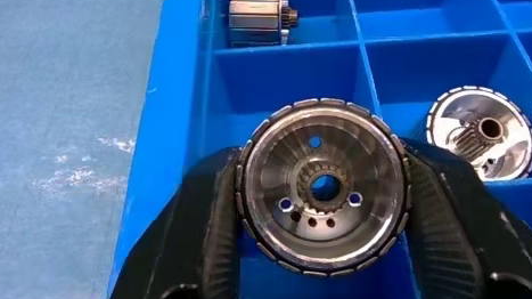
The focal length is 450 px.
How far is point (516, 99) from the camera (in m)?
0.153
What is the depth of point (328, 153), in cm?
10.1
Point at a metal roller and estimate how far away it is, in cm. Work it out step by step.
Pixel: (325, 186)
Endpoints: (322, 99), (322, 275)
Size in the image = 275 - 99 = 176 px
Real size: about 3.8 cm
Depth = focal length * real size / size in the image = 450 * 3.8 / 176 = 9.7 cm
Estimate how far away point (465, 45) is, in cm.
15.8
